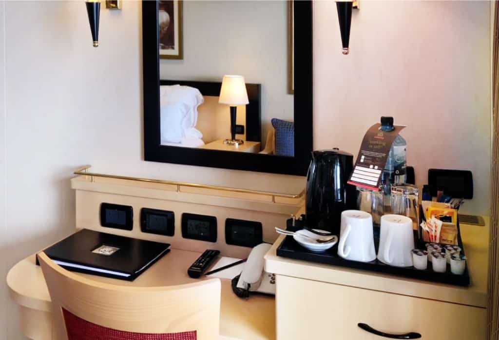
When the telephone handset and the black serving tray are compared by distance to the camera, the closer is the black serving tray.
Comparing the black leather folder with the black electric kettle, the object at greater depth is the black leather folder.
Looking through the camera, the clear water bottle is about 1.87 meters away.
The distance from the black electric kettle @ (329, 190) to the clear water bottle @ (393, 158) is 0.17 meters.
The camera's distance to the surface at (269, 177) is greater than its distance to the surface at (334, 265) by 0.51 meters.
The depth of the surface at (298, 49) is 2.13 meters.
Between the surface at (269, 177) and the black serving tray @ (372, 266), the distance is 0.60 meters.
